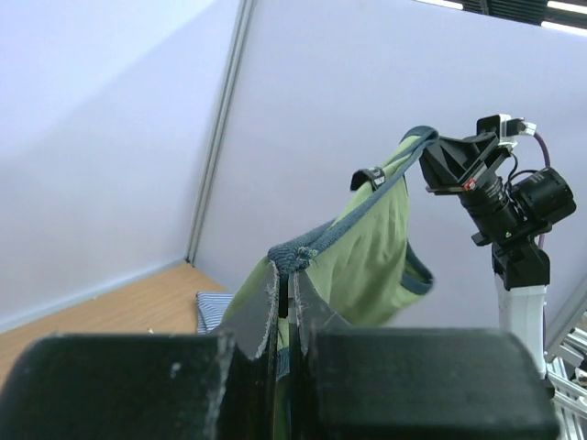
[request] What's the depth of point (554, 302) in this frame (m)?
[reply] That's 0.78 metres.
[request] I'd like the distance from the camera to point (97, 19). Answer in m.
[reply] The depth is 0.70 metres.
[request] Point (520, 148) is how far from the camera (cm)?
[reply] 72 centimetres, roughly.
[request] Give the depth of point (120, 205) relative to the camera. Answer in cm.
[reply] Close to 95 centimetres.
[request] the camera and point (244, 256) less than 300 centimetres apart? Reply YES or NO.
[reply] YES.
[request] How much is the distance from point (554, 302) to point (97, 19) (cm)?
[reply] About 112 centimetres, straight-line.
